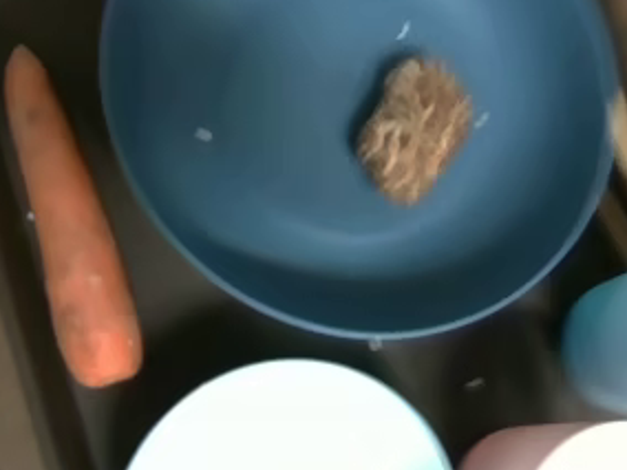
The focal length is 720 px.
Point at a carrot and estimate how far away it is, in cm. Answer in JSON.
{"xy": [87, 283], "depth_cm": 25.7}
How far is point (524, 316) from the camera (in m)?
0.325
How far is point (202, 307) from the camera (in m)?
0.290
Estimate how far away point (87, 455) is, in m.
0.272
